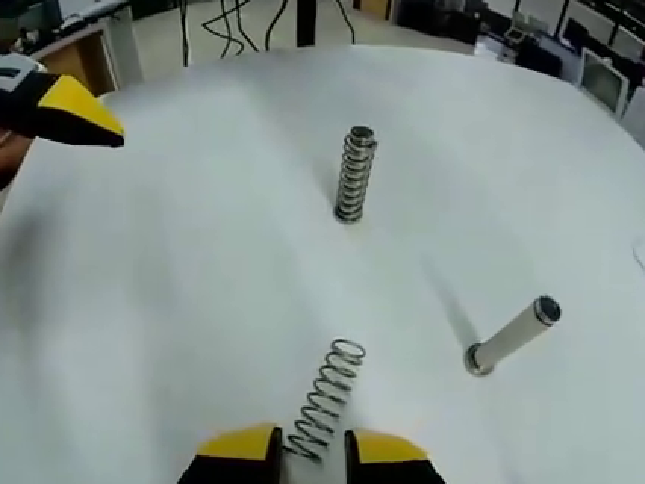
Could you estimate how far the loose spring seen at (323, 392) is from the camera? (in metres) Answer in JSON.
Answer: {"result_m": 0.125}
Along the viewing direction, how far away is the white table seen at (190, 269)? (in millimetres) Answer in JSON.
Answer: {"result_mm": 159}
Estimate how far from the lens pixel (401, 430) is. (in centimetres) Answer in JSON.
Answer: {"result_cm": 11.6}
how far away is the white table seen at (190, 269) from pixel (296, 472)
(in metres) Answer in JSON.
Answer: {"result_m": 0.113}
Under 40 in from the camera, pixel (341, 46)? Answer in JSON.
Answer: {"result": true}
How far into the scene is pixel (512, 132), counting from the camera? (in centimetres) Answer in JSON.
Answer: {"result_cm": 30.3}
